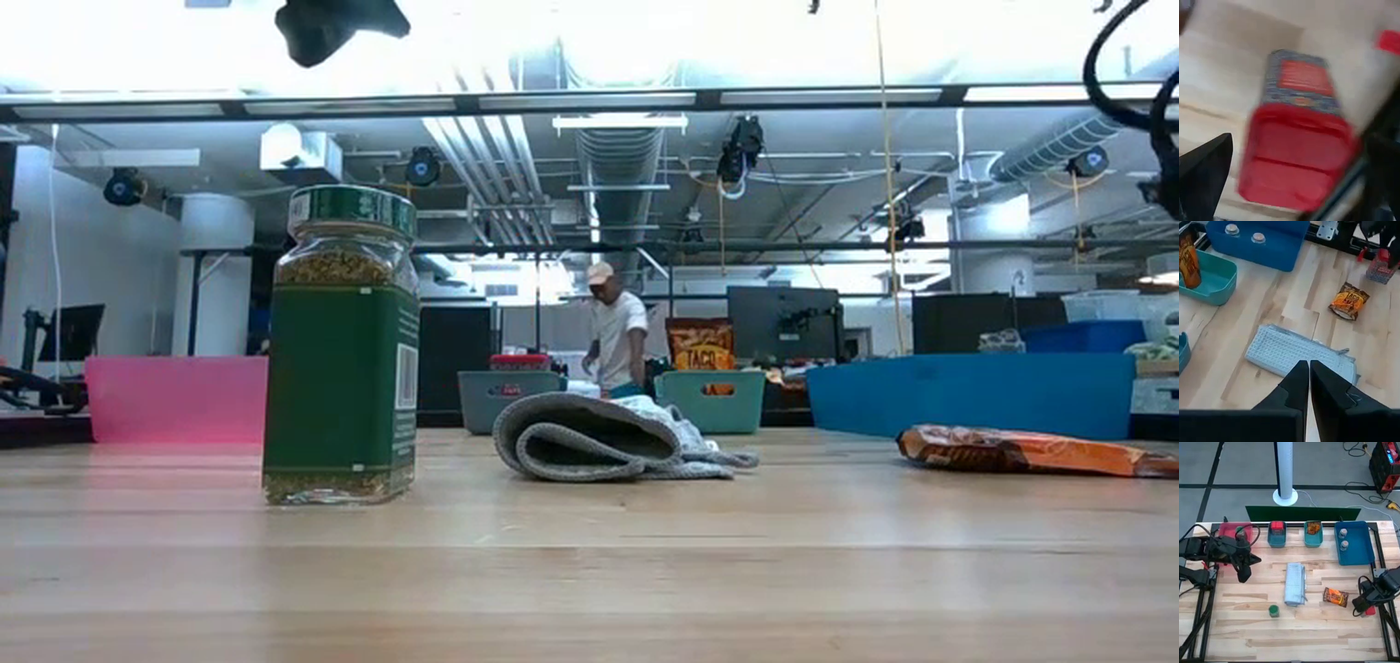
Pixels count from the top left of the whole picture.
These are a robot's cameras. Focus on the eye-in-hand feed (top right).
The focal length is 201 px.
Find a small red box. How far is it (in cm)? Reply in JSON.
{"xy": [1298, 144], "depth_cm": 8.6}
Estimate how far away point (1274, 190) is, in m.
0.102
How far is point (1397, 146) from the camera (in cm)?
8.7
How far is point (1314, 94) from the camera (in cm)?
9.7
